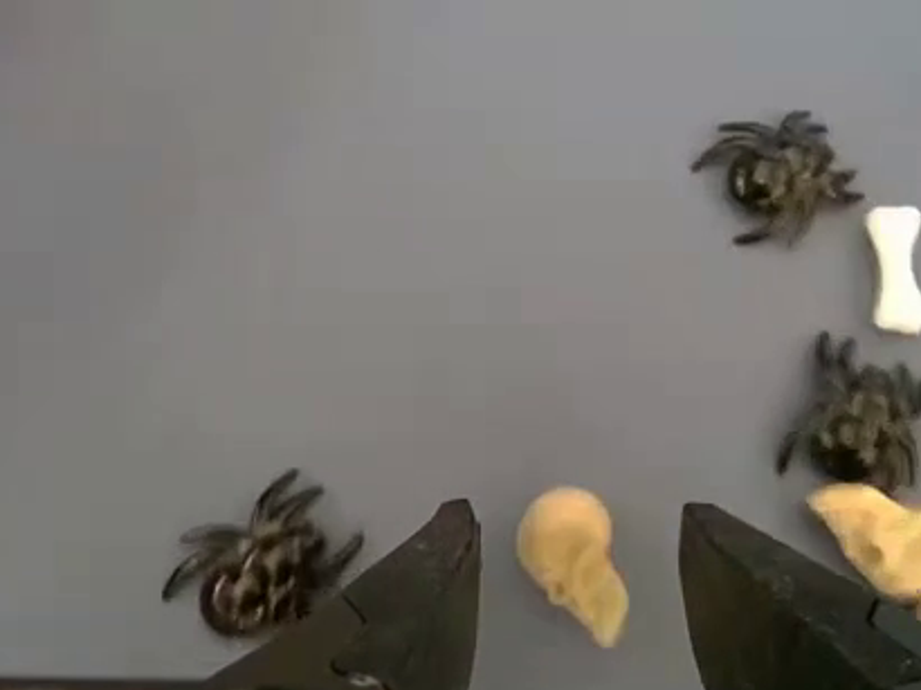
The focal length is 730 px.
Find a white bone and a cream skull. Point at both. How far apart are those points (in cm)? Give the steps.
White bone: at (899, 268), depth: about 13.8 cm
Cream skull: at (569, 560), depth: about 11.3 cm
Offset across the image: about 8.3 cm
Depth offset = 13.8 - 11.3 = 2.5 cm
Distance = sqrt(offset across the image^2 + depth offset^2) = sqrt(8.3^2 + 2.5^2) = 8.7 cm
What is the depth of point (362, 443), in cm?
12.7
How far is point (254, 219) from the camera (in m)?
0.135
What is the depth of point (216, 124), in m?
0.139
